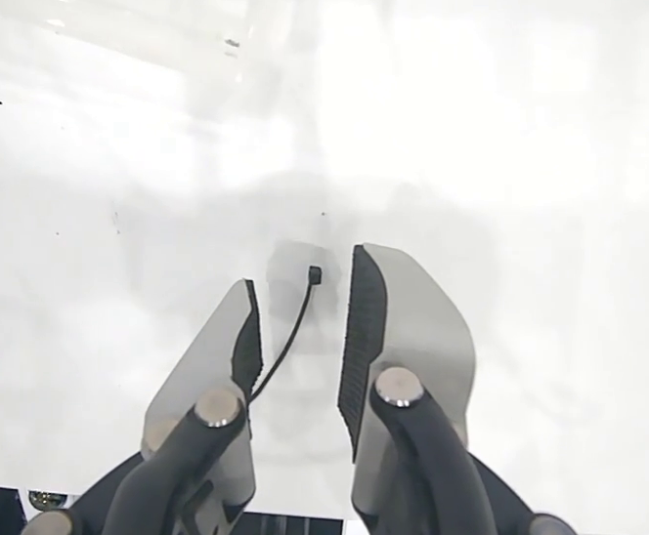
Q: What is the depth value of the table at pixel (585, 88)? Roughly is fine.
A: 5 in
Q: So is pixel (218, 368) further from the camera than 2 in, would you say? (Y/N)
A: Y
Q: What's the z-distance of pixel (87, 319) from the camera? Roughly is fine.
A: 6 in
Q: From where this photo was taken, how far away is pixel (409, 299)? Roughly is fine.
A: 4 in
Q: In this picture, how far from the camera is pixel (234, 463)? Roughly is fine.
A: 3 in
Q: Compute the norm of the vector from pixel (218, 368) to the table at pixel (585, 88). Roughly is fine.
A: 5 in
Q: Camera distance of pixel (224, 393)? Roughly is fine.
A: 3 in
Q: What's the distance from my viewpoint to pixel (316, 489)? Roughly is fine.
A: 8 in
